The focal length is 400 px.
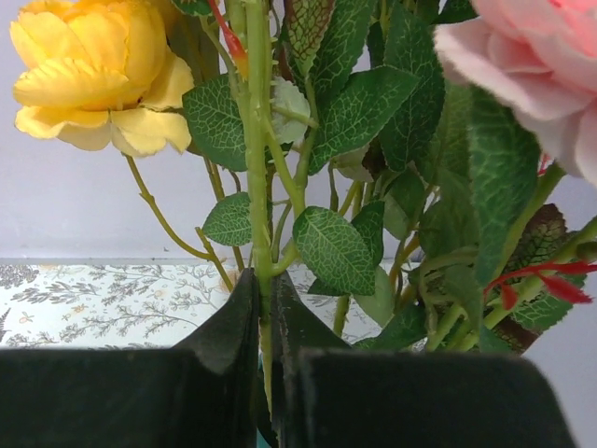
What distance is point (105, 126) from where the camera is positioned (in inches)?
4.87

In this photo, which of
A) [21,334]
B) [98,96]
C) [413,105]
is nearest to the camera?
[98,96]

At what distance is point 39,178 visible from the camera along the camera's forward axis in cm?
45.3

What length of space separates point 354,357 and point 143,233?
52.8 cm

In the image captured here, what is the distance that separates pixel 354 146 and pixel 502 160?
4.3 cm

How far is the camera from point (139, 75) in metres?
0.126

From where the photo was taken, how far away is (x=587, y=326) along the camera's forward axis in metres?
0.365

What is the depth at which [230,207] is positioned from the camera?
14.2cm

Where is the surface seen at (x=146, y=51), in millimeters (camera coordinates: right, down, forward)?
(-49, -56, 128)

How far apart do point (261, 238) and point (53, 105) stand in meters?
0.075

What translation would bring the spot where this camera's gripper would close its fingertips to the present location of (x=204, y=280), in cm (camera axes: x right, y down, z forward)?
(-10.9, 5.3, 36.5)

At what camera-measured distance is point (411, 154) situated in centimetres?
14.7

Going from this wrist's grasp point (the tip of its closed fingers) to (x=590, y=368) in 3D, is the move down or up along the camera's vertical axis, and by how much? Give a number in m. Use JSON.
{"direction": "down", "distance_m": 0.103}

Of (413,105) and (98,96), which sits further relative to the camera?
(413,105)

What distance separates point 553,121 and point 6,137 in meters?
0.509

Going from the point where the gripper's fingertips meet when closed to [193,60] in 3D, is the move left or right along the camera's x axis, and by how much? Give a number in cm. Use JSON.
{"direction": "left", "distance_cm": 2.7}

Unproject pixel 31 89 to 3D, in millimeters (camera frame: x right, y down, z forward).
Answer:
(-77, -39, 110)

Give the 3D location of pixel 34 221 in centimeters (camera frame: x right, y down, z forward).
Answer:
(-34.3, -0.3, 49.6)

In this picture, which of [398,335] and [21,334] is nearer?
[398,335]

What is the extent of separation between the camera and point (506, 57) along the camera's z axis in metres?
0.079

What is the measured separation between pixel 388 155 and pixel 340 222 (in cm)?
3.3

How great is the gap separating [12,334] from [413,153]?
0.494 m

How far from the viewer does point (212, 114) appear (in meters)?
0.132

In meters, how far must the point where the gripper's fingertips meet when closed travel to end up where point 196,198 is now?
0.358

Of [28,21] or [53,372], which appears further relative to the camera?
[28,21]

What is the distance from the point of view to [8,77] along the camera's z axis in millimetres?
377

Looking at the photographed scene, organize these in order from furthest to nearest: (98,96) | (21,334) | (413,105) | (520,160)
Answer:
(21,334), (413,105), (98,96), (520,160)
